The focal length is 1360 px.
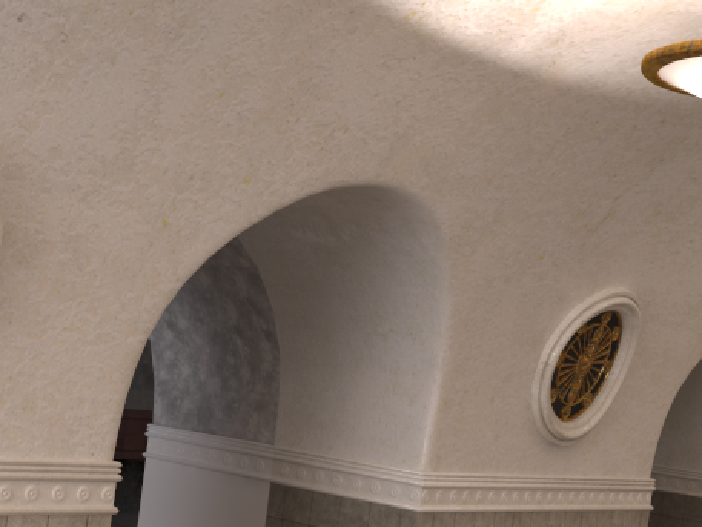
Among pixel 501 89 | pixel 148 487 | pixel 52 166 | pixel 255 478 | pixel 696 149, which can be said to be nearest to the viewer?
pixel 52 166

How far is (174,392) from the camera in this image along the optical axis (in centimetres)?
1030

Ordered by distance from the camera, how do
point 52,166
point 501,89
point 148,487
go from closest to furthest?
point 52,166
point 501,89
point 148,487

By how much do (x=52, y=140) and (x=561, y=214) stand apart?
3.97 meters

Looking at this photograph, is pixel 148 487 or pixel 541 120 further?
pixel 148 487

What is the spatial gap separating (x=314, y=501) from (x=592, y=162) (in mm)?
2955

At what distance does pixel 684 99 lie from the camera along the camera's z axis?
827cm

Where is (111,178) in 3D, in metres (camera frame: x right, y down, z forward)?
(-1.09, -0.38, 6.16)

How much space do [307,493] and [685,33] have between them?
3981 mm

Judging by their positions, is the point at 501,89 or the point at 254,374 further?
the point at 254,374

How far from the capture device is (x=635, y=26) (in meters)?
7.25

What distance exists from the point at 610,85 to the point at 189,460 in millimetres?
4291

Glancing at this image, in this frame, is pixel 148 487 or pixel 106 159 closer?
pixel 106 159

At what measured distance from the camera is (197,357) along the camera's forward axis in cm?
1015

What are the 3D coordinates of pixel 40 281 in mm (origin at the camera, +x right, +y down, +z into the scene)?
(-1415, 83, 6131)

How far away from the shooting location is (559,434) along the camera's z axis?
995 centimetres

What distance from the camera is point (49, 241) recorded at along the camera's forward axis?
20.0ft

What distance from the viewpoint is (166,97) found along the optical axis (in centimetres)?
608

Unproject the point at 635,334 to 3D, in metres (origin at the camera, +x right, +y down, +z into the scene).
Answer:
(2.11, 0.53, 10.33)

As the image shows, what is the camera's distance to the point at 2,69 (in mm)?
5436

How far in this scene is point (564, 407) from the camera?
1010 cm

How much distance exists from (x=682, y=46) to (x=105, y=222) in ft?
8.62

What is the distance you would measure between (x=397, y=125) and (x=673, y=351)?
15.7 ft
